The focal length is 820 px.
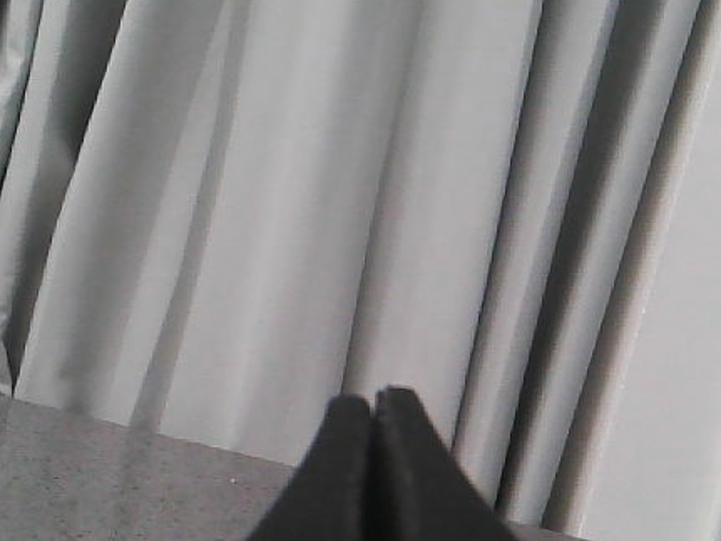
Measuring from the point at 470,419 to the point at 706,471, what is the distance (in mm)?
216

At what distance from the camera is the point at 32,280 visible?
0.75 m

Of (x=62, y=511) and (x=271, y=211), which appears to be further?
(x=271, y=211)

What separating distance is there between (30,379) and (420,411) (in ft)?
2.35

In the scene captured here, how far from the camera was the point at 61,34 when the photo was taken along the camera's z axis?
70.5 centimetres

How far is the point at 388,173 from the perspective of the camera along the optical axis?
766 millimetres

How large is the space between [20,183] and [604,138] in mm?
525

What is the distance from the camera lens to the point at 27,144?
0.71 m

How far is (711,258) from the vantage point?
0.75 metres

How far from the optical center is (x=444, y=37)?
0.75m

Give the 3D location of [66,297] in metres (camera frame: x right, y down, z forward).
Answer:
(-0.261, 0.023, 0.740)

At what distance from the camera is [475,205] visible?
74.7 cm

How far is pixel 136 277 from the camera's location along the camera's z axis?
0.77 metres

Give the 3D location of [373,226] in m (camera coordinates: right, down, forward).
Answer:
(0.013, -0.041, 0.769)

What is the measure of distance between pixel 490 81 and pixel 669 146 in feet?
0.59

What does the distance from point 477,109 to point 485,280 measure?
15.7cm

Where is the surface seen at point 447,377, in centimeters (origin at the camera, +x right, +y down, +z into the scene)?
(8.0, 9.8, 75.4)

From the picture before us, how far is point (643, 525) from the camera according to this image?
0.75 metres

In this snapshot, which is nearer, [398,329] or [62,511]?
[62,511]

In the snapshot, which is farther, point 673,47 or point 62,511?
point 673,47

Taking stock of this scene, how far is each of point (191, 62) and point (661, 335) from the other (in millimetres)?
499
